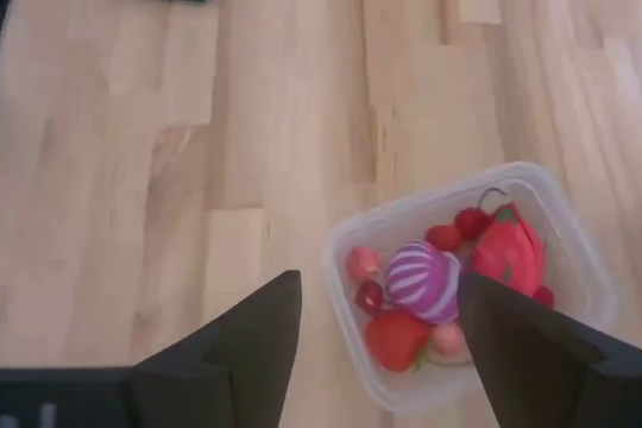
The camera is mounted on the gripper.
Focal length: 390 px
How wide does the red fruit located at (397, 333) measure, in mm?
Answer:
about 37 millimetres
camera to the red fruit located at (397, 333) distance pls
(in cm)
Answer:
about 25.2 centimetres
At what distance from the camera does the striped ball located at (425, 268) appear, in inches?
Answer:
about 9.8 inches
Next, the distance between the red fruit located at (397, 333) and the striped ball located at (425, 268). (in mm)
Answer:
about 46 millimetres
